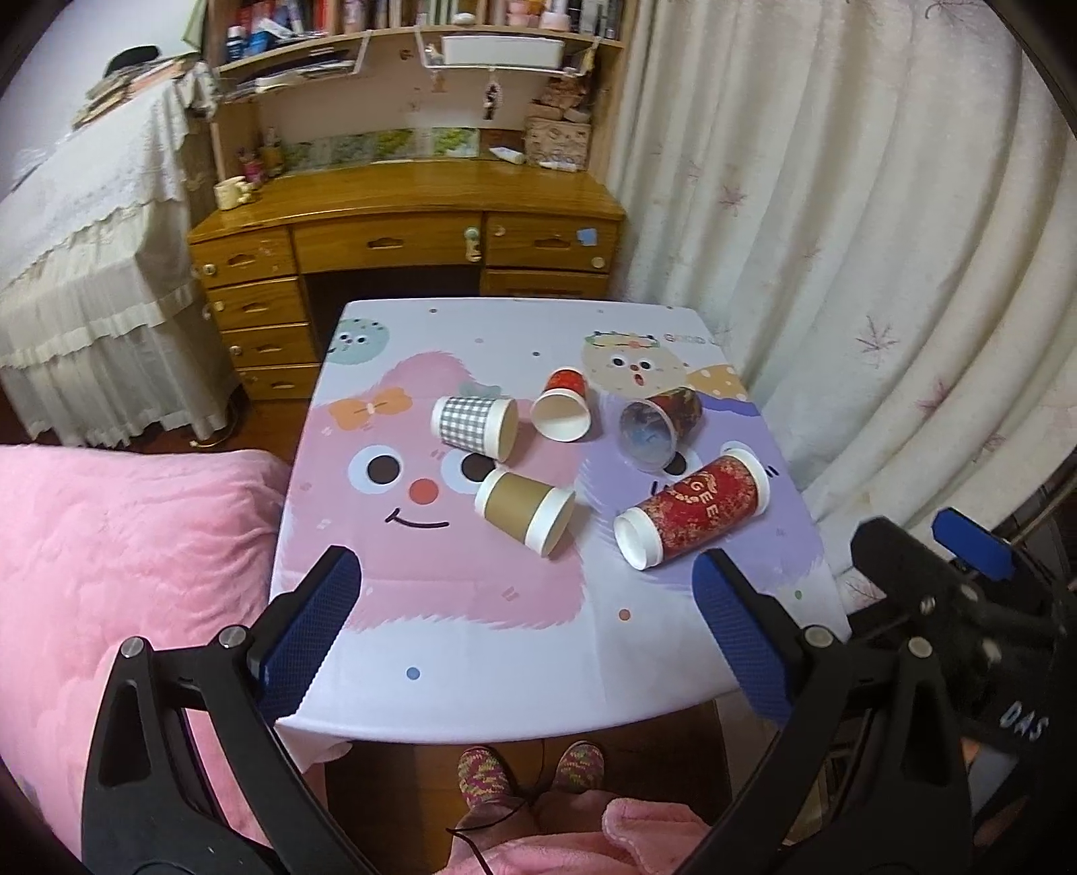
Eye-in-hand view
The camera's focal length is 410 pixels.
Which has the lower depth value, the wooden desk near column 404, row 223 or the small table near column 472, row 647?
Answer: The small table.
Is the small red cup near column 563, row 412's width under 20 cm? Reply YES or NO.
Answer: YES.
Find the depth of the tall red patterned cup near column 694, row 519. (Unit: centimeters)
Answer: 44.0 cm.
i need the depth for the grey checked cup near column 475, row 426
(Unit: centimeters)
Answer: 51.7 cm.
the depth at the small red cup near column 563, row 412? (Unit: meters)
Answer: 0.577 m.
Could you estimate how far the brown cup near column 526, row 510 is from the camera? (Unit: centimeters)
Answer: 44.6 cm.
